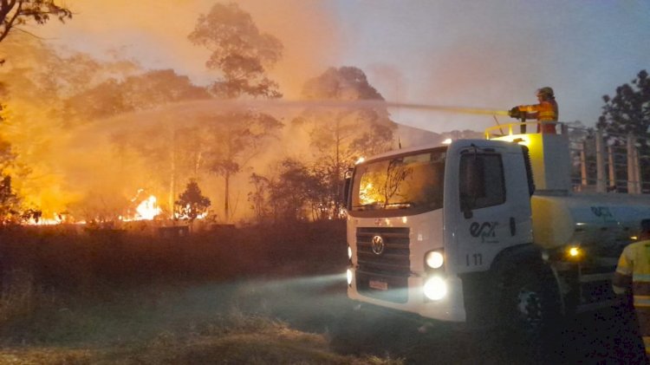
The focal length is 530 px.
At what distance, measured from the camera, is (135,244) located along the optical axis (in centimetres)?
1121

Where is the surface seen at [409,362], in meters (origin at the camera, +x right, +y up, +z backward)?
(0.97, -2.06, -6.00)

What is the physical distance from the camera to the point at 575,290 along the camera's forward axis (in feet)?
22.9

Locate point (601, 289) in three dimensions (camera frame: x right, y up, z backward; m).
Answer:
(3.90, -1.50, -7.40)

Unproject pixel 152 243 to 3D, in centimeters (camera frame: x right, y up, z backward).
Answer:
(-382, -134, -1161)

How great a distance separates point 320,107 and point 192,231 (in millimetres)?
9662

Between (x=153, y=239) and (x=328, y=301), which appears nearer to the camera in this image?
(x=328, y=301)

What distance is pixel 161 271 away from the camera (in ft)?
33.7

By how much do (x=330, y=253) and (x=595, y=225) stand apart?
7939 mm

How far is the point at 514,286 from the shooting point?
6492 mm

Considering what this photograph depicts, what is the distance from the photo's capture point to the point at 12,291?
25.5ft

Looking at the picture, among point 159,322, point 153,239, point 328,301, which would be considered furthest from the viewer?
point 153,239

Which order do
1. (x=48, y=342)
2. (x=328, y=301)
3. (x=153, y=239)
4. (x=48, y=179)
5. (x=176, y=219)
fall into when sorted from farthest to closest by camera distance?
(x=48, y=179) > (x=176, y=219) > (x=153, y=239) > (x=328, y=301) > (x=48, y=342)

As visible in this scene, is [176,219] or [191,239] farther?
[176,219]

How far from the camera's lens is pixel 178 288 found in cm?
948

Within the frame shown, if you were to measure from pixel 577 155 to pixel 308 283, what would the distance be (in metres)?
5.57

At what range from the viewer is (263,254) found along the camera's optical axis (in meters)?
13.0

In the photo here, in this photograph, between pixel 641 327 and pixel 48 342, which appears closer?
pixel 641 327

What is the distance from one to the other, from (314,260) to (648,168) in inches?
295

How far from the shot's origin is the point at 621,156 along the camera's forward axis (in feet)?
29.1

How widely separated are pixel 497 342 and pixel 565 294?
1099mm

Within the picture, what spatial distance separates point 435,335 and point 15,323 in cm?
555

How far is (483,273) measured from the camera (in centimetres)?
620
